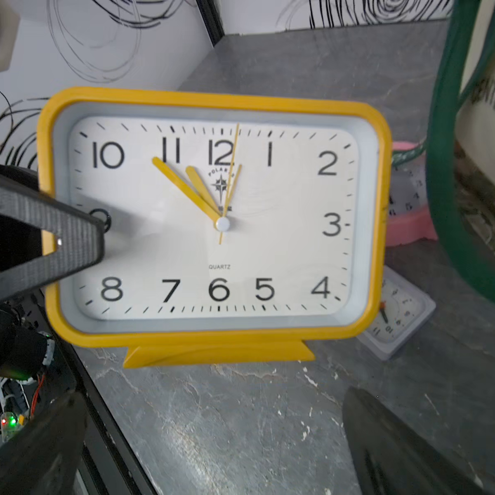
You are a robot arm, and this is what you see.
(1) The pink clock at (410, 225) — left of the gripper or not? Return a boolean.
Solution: False
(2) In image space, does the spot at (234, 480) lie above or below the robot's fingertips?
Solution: Below
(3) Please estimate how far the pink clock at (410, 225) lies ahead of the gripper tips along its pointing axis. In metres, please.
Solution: 0.188
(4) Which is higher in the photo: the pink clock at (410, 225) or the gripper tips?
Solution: The pink clock at (410, 225)
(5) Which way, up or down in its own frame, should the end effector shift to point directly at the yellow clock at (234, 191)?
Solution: up
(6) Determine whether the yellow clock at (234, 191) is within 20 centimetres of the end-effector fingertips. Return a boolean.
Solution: True
